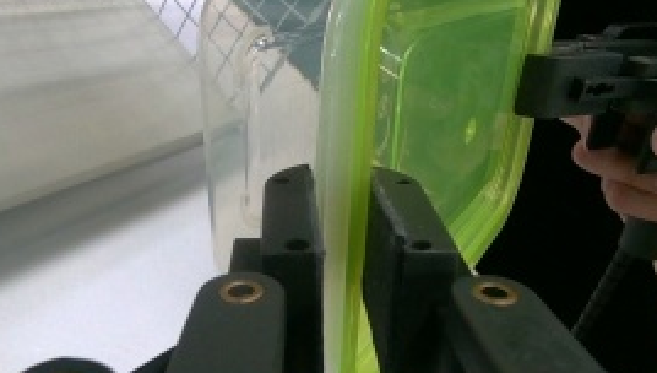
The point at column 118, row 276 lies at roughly 12.2 inches from the camera.
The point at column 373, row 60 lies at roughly 4.0 inches from the camera.
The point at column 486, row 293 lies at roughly 3.1 inches from the camera.
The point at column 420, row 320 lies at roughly 3.3 inches from the camera.
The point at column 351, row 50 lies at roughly 3.9 inches from the camera.
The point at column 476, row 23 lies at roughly 7.6 inches from the camera.
